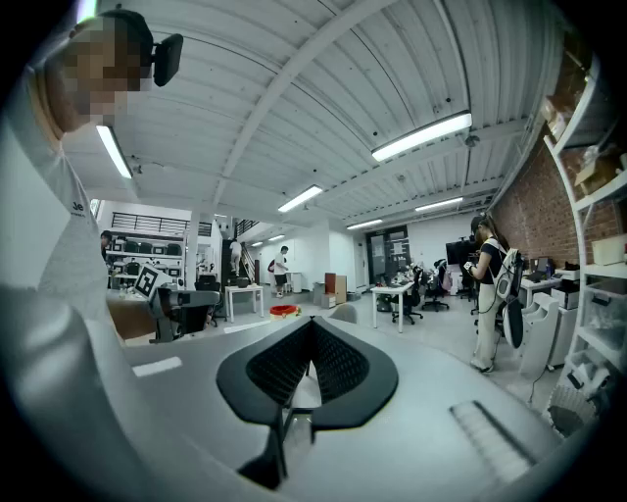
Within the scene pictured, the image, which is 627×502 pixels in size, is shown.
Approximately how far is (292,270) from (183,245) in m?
4.105

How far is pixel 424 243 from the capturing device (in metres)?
4.565

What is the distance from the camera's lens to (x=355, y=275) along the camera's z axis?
546.3 cm

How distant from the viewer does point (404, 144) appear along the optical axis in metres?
1.349

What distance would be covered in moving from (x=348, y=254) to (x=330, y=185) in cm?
296.3

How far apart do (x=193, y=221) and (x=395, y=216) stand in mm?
5850

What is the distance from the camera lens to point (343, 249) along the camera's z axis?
17.025 ft

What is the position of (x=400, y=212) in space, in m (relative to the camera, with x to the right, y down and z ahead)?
(2.828, -0.998, 4.448)

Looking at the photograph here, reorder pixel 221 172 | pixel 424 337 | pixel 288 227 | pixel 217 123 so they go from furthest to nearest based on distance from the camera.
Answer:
pixel 288 227 > pixel 221 172 > pixel 424 337 > pixel 217 123

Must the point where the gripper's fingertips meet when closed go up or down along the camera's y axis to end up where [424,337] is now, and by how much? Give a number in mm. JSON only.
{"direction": "down", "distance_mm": 1470}

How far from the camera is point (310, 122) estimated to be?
4.918ft

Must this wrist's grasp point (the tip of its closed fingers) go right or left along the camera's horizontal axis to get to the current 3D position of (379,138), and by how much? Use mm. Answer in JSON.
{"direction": "right", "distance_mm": 918}

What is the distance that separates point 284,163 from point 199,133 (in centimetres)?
134.0

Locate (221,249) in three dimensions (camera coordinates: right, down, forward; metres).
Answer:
(-3.514, 0.264, 5.130)

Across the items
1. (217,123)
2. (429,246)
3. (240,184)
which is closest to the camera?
(217,123)

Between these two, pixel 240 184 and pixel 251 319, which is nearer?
pixel 240 184

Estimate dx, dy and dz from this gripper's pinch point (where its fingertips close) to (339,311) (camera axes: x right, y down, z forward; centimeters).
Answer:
(30.0, 74.4, 151.5)

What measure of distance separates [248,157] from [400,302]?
3412mm

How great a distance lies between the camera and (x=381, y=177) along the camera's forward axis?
7.696ft

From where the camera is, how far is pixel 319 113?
137.2cm

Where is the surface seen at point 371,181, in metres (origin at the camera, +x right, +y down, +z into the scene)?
(1.045, -1.103, 2.494)

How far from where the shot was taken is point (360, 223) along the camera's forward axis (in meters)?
4.531

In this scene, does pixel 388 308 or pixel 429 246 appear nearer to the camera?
pixel 388 308

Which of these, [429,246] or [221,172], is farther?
[429,246]

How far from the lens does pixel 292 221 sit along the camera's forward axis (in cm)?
500.7

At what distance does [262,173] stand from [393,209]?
3662mm

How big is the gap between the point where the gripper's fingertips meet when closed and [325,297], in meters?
4.266
